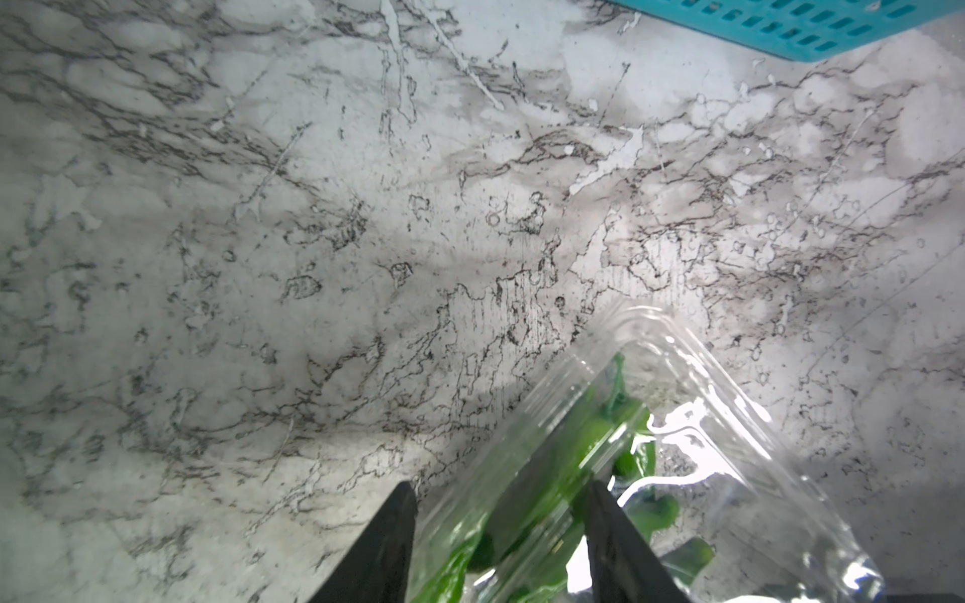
**how much sideways and how much vertical for the gripper to target the teal basket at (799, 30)
Give it in cm. Leave out the unit. Positive means right and down.**
(+13.8, -12.4)

**Going 5.7 cm along the direction the fingers point: short of the teal basket still?**
yep

**distance camera the container at (651, 411)
Give it in cm. Leave out the unit.**
16.3

